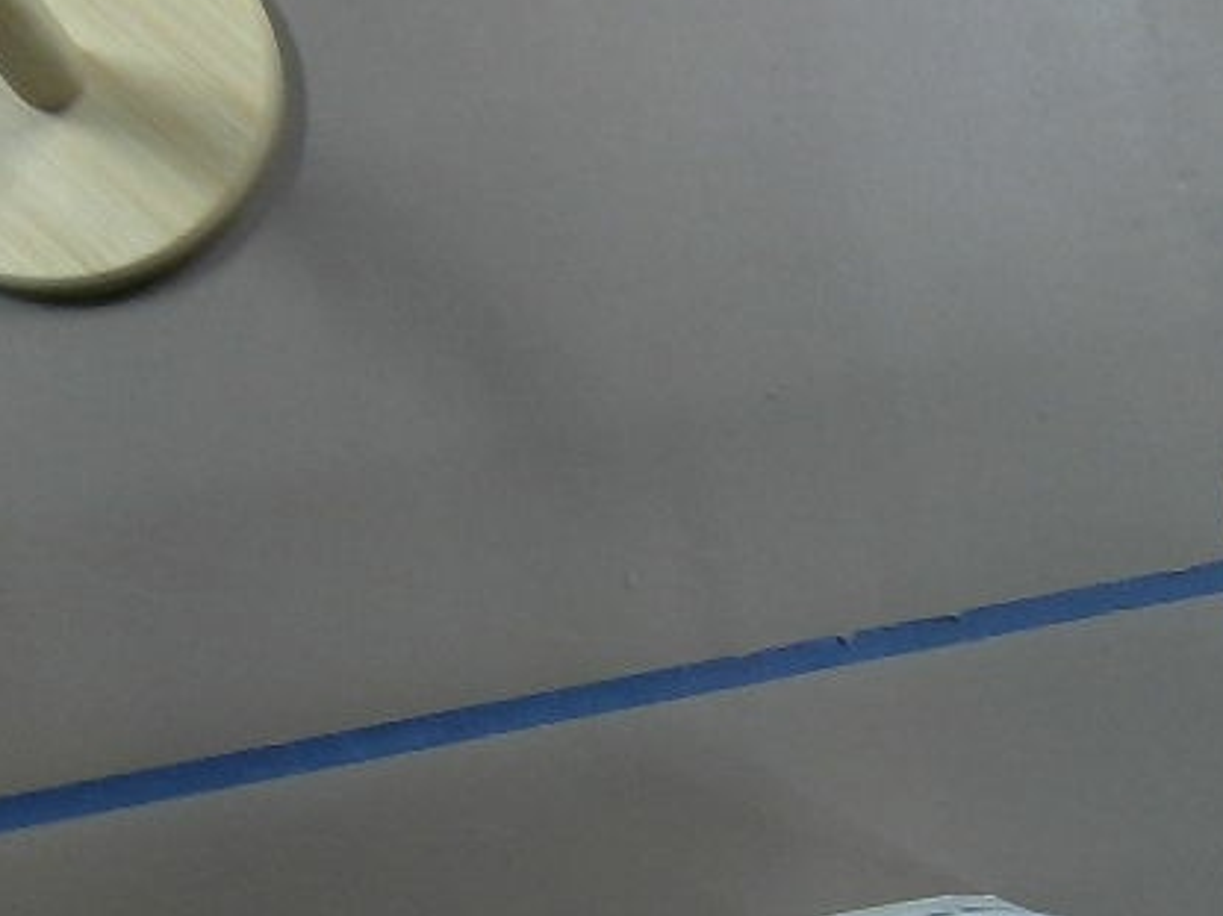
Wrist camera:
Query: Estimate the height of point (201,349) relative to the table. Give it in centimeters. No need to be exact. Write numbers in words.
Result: zero centimetres
